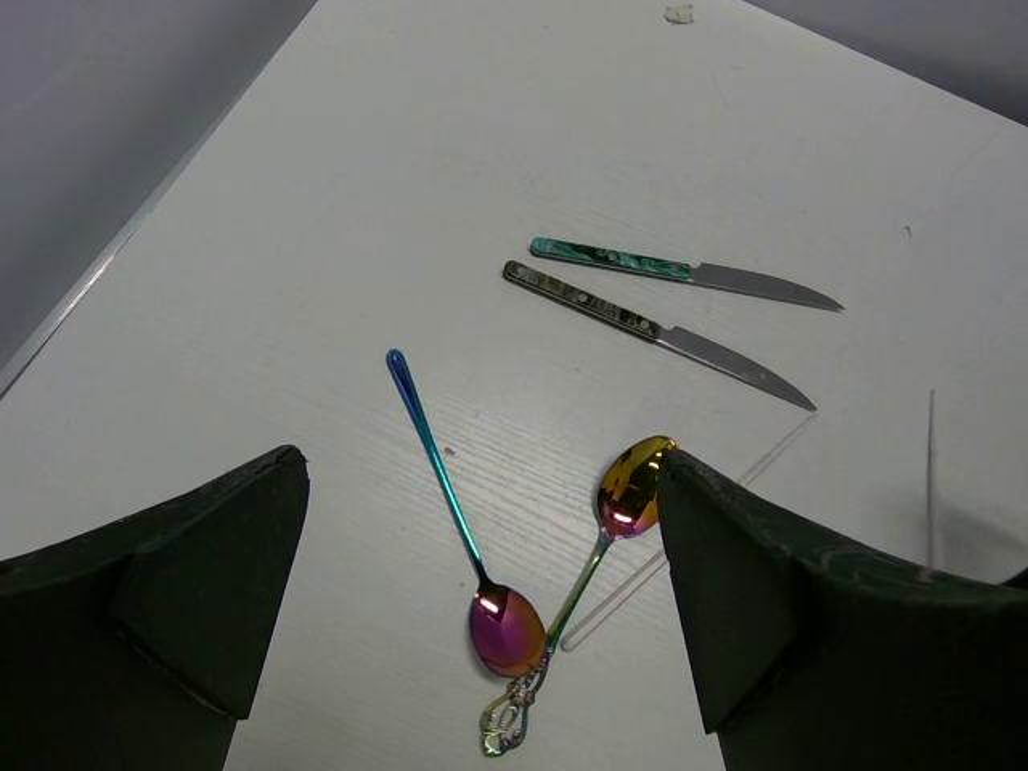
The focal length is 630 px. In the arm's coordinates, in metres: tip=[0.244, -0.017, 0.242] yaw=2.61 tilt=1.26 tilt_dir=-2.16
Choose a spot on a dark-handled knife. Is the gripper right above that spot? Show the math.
Dark-handled knife: at (680, 341)
Spot straight below the gripper: (426, 566)
Offset right in the image: about 0.167 m
Offset up in the image: about 0.153 m
Image right, in the arm's axes = (cos(yaw), sin(yaw)) = (cos(2.61), sin(2.61)) = (-0.862, 0.507)
Image up, in the arm's axes = (-sin(yaw), cos(yaw)) = (-0.507, -0.862)
Move = offset right * image right + offset up * image up = 0.167 * (-0.862, 0.507) + 0.153 * (-0.507, -0.862) = (-0.222, -0.047) m
New position = tip + move = (0.244, -0.017) + (-0.222, -0.047) = (0.022, -0.064) m
Length of the move = sqrt((-0.222)^2 + (-0.047)^2) = 0.227 m
Lined up (within 0.02 m)? 0.227 >= 0.02, so no
